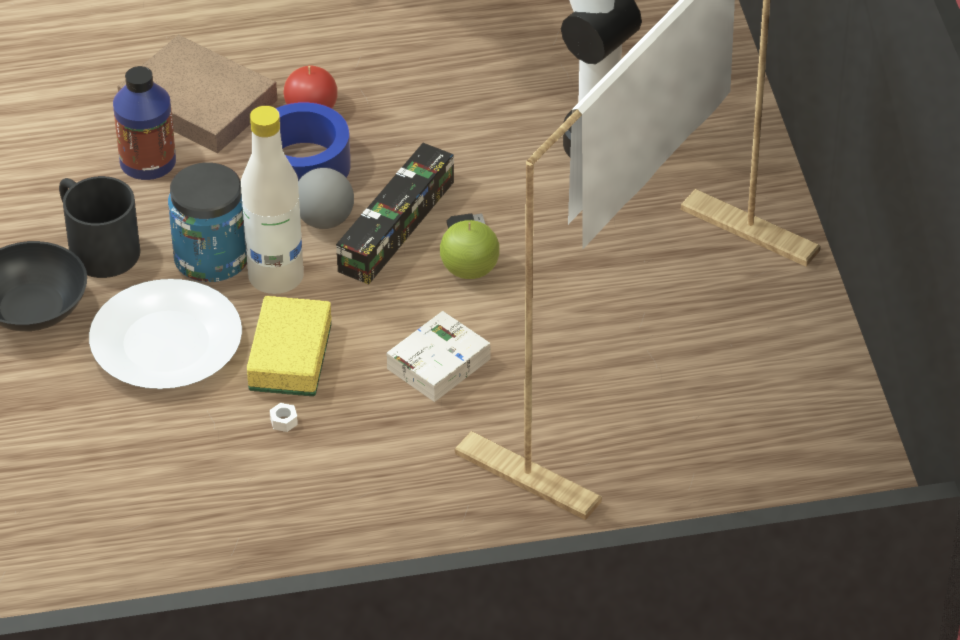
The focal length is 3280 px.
The box at pixel column 438, row 356 lies at a distance from the bottle at pixel column 271, row 209 of about 23 centimetres.
As far as I can tell, the bottle at pixel column 271, row 209 is 344 centimetres from the camera.
The distance from the camera to the box at pixel column 438, row 356 is 343 centimetres.
The depth of the ball at pixel column 325, row 198 is 355 centimetres.
In camera coordinates, the plate at pixel column 165, row 333 has a depth of 348 centimetres.
Point column 493, row 125 is at a depth of 372 centimetres.
Point column 598, row 357 has a depth from the camera of 346 centimetres.
